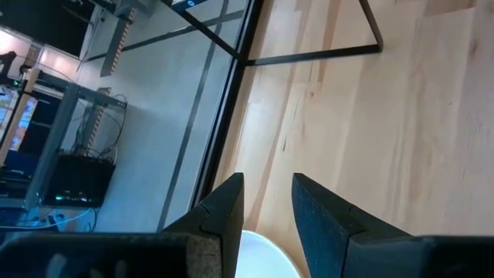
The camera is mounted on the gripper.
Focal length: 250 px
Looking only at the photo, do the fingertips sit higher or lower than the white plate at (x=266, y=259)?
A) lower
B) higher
B) higher

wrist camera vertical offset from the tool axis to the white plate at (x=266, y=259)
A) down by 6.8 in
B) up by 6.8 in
A) down by 6.8 in

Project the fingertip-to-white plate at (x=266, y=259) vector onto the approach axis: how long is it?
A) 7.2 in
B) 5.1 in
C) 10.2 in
B) 5.1 in

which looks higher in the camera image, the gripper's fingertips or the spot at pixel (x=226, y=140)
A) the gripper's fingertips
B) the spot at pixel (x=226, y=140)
B) the spot at pixel (x=226, y=140)

